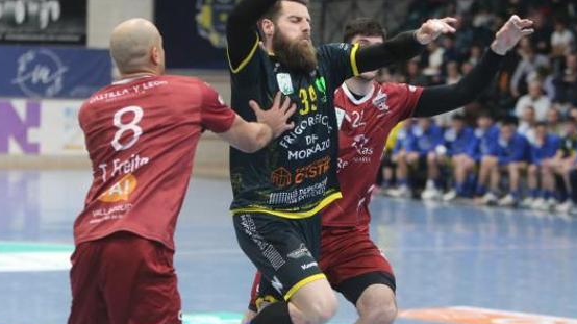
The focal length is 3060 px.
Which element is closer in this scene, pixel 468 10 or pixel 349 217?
pixel 349 217

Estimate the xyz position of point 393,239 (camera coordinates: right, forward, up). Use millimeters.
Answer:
(1267, 37013, -933)

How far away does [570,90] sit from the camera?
5221 cm

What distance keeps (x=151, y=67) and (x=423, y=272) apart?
18.2 metres

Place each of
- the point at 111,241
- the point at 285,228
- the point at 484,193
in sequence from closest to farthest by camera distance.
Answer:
the point at 111,241, the point at 285,228, the point at 484,193

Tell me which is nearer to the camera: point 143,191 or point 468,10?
point 143,191

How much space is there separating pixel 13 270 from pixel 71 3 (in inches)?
1606

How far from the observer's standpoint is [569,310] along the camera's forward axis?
25.1 meters

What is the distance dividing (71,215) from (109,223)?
3001 centimetres

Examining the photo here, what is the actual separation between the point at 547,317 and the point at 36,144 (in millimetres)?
44267

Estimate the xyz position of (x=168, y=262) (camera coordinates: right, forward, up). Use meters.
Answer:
(-0.47, 11.98, -0.39)

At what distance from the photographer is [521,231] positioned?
4026 centimetres

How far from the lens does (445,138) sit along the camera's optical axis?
53141 millimetres

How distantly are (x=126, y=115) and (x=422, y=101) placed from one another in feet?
12.9

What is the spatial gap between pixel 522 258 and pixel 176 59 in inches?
1524

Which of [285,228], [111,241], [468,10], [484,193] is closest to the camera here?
[111,241]

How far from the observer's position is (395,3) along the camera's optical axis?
7270 centimetres

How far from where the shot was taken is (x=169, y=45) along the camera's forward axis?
234ft

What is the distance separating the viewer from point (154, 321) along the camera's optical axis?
11.7m

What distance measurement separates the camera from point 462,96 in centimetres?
1525

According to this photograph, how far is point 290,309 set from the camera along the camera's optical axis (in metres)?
13.7

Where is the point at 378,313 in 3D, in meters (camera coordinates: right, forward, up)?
(0.43, 14.44, -0.71)
